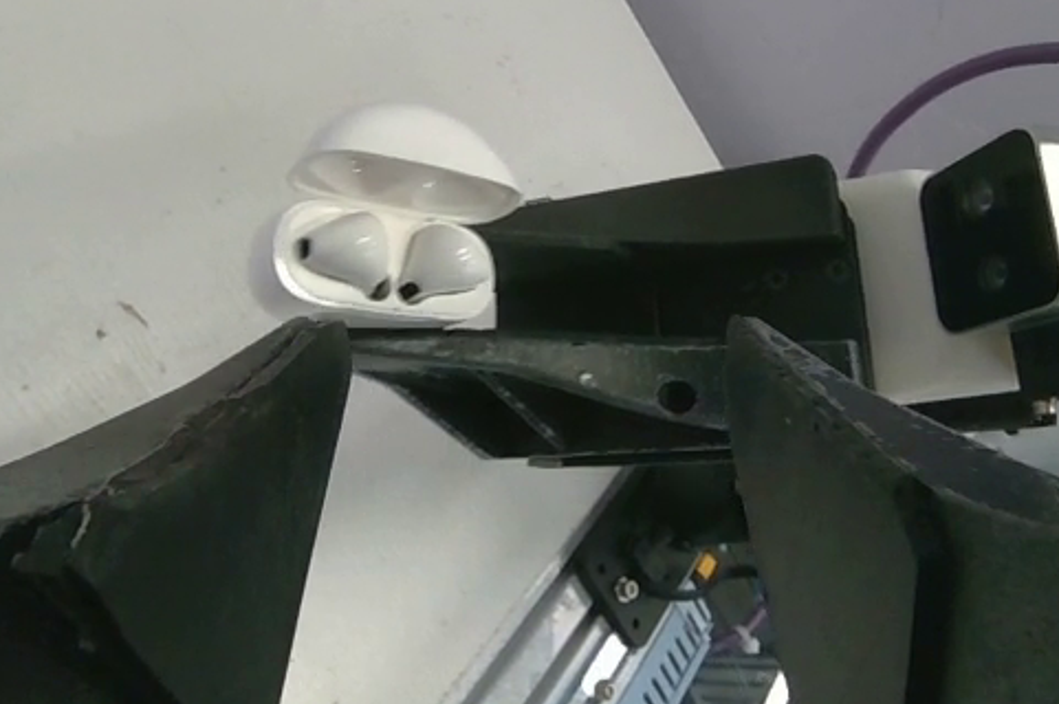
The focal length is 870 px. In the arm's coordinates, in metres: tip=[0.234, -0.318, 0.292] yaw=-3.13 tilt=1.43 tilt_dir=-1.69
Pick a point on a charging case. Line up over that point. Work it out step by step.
Charging case: pixel (408, 166)
Going straight down, the gripper lands at: (63, 527)
Offset right in the image ~ -0.022 m (measured in the arm's xy plane; from this camera angle, the point appears right of the landing spot)
Offset up in the image ~ 0.029 m
Image right, in the arm's axes = (cos(yaw), sin(yaw)) = (cos(-3.13), sin(-3.13)) = (-1.000, -0.012)
Image up, in the arm's axes = (-sin(yaw), cos(yaw)) = (0.012, -1.000)
Move = offset right * image right + offset up * image up = -0.022 * (-1.000, -0.012) + 0.029 * (0.012, -1.000) = (0.022, -0.029) m
Goal = tip + move = (0.234, -0.318) + (0.022, -0.029) = (0.256, -0.347) m
Distance to move = sqrt(0.022**2 + (-0.029)**2) = 0.036 m
Already lined up (within 0.02 m)? 0.036 >= 0.02, so no
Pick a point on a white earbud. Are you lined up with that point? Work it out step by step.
White earbud: pixel (448, 265)
Going straight down, the gripper lands at: (63, 527)
Offset right in the image ~ -0.007 m (measured in the arm's xy plane; from this camera angle, the point appears right of the landing spot)
Offset up in the image ~ 0.017 m
Image right, in the arm's axes = (cos(yaw), sin(yaw)) = (cos(-3.13), sin(-3.13)) = (-1.000, -0.012)
Image up, in the arm's axes = (-sin(yaw), cos(yaw)) = (0.012, -1.000)
Move = offset right * image right + offset up * image up = -0.007 * (-1.000, -0.012) + 0.017 * (0.012, -1.000) = (0.007, -0.017) m
Goal = tip + move = (0.234, -0.318) + (0.007, -0.017) = (0.241, -0.335) m
Distance to move = sqrt(0.007**2 + (-0.017)**2) = 0.018 m
Lined up (within 0.02 m)? 0.018 < 0.02, so yes
